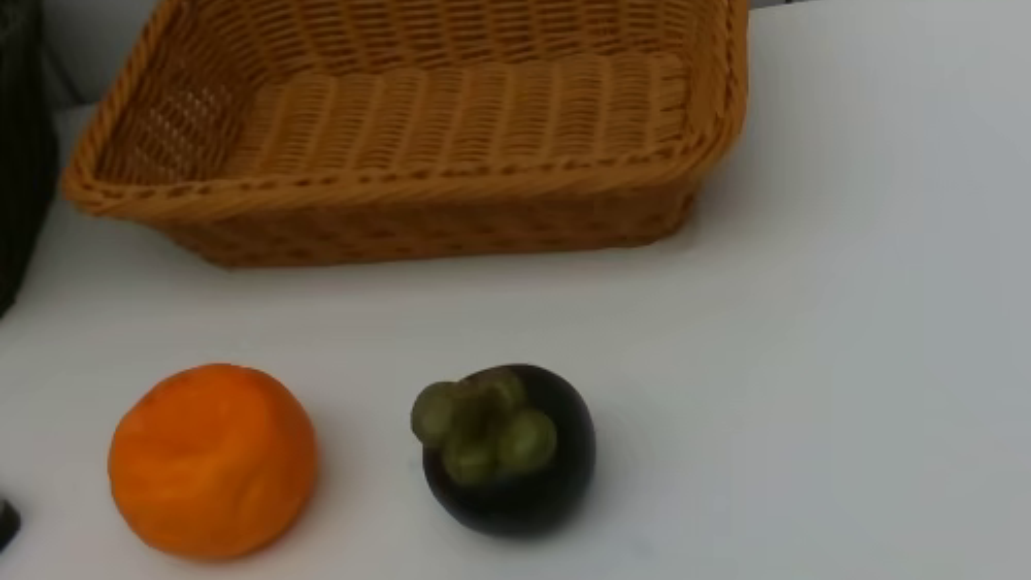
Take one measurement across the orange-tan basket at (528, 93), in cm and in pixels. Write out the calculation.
Real size: about 29.1 cm
Edges: (91, 122), (745, 75)
Apparent size = sqrt((745 - 91)^2 + (122 - 75)^2) = 656 px
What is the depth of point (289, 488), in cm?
45.5
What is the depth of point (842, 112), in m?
0.603
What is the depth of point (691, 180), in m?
0.513
